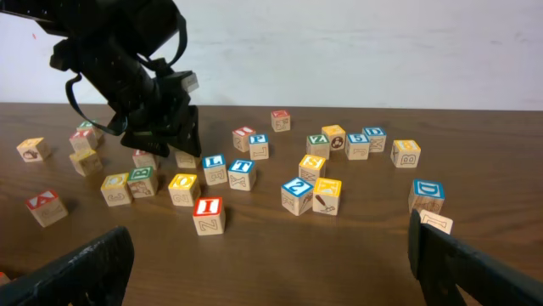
Prompt: If this photo were placed immediately to the right of another photo, would the wooden cube at [46, 206] be closer to the join than to this photo's outer edge? Format: JSON
Response: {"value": "yes"}

Prompt: If I poke the wooden cube at [46, 206] on its right side, will it slide toward the centre of the photo? Format: JSON
Response: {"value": "no"}

